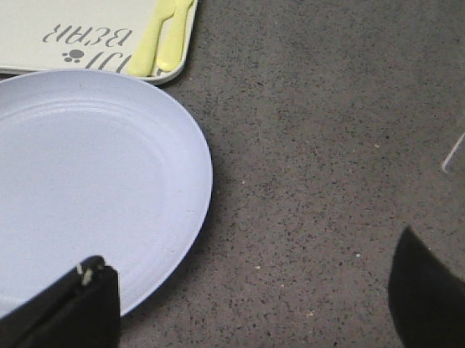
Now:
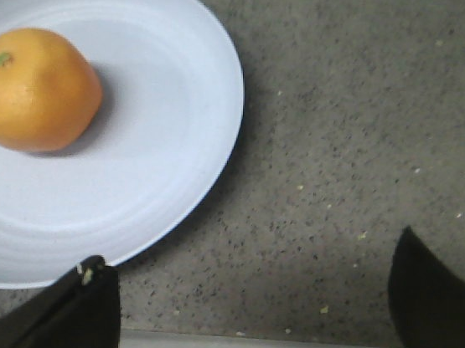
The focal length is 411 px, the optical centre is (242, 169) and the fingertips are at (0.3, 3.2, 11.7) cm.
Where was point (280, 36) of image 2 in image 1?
[246, 133]
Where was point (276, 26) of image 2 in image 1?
[243, 125]
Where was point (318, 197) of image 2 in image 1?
[273, 277]
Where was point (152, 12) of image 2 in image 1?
[136, 107]
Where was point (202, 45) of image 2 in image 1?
[178, 138]
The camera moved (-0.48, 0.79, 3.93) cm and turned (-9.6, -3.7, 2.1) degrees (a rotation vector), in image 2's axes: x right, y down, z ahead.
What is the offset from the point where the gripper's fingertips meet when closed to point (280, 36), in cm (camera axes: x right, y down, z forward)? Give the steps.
Same point in image 1: (246, 133)
Lens distortion: small
With the camera's turn undone = (246, 133) rotated by (9.6, 3.7, -2.1) degrees = (271, 61)
Disparity in y = 61 - 36 = 25 px
Pixels from centre = 61 - 169 = -108 px
Depth = (focal length × move down - pixels from centre × move ahead) / disparity = (411 × 0.79 - (-108) × 3.93) / 25 = (324.69 - (-424.44)) / 25 = 749.13 / 25 = 30.0 cm
Right of the camera = (x - centre x) × depth / focal length = (280 - 242) × 30.0 / 411 = 2.8 cm
Down from the camera = (y - centre y) × depth / focal length = (36 - 169) × 30.0 / 411 = -9.7 cm
From the fingertips = (right, down, depth) - fingertips = (2.8, -9.7, 30.0) - (0.3, 3.2, 11.7) = (2.5, -12.9, 18.3) cm
Would the fingertips close on that exact spot? no
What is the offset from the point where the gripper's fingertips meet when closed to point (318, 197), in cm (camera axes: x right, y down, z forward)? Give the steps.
Same point in image 1: (273, 277)
Lens distortion: small
With the camera's turn undone = (273, 277) rotated by (9.6, 3.7, -2.1) degrees = (301, 205)
Disparity in x = 301 - 318 = -17 px
Pixels from centre = 301 - 242 = 59 px
Depth = (focal length × move right - pixels from centre × move ahead) / disparity = (411 × (-0.48) - 59 × 3.93) / (-17) = (-197.28 - 231.87) / (-17) = -429.15 / (-17) = 25.2 cm
Right of the camera = (x - centre x) × depth / focal length = (318 - 242) × 25.2 / 411 = 4.7 cm
Down from the camera = (y - centre y) × depth / focal length = (197 - 169) × 25.2 / 411 = 1.7 cm
From the fingertips = (right, down, depth) - fingertips = (4.7, 1.7, 25.2) - (0.3, 3.2, 11.7) = (4.4, -1.5, 13.5) cm
Would the fingertips close on that exact spot? no
